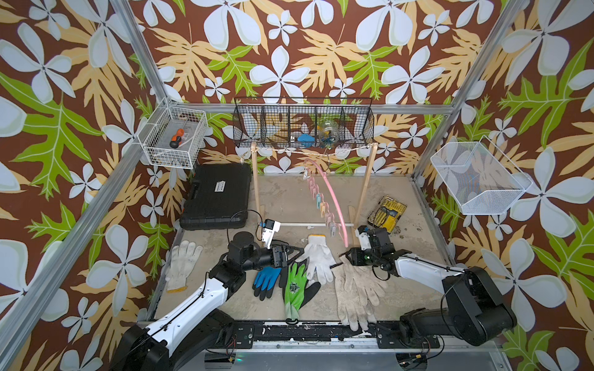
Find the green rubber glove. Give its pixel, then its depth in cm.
(297, 291), 83.9 cm
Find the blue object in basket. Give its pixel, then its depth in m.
(306, 140), 0.960 m
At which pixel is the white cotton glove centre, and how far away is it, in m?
(319, 258), 0.922 m
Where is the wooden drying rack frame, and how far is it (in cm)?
(356, 220), 96.9 cm
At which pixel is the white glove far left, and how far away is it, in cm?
(184, 256), 93.6 cm
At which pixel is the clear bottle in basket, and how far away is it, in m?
(330, 127), 0.939 m
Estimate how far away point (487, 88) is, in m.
0.819
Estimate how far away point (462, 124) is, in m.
0.933
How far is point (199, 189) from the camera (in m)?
1.077
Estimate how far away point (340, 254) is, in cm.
93.4
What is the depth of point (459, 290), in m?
0.450
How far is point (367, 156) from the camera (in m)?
1.187
